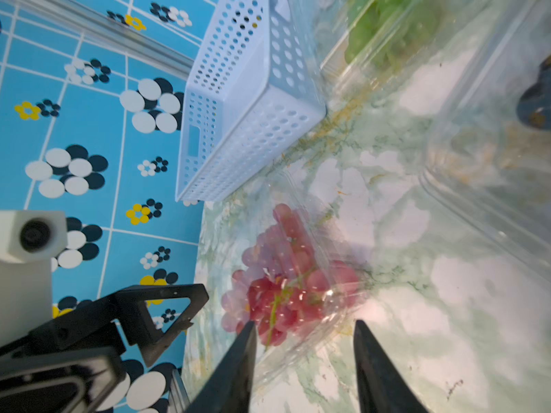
Q1. From where the fingers are now, what move reaches the basket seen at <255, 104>? Give all three directions.
A1. Using the gripper's own axes, the move from the fingertips to the basket is 0.042 metres left, 0.069 metres up and 0.165 metres forward.

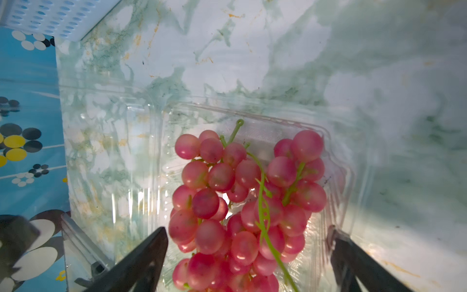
Q2. From where the fingers are now, what move reaches the container seen at <274, 121>? Give all three directions.
A2. Using the gripper's own axes, the move from the fingertips to the container seen at <274, 121> is 0.026 metres right, 0.043 metres up and 0.066 metres forward.

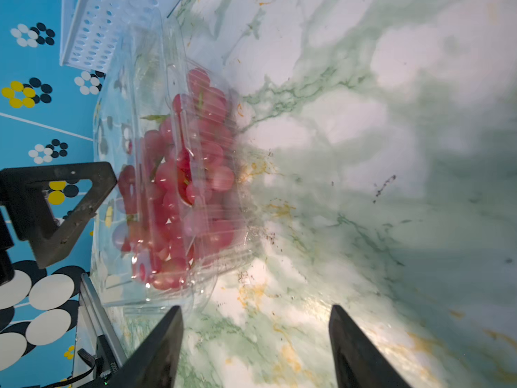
Q3. From where the fingers are now, what move reaches the pale blue perforated basket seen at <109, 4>? Give all three directions.
A3. Using the gripper's own axes, the move from the fingertips to the pale blue perforated basket is 0.155 metres left, 0.139 metres up and 0.244 metres forward.

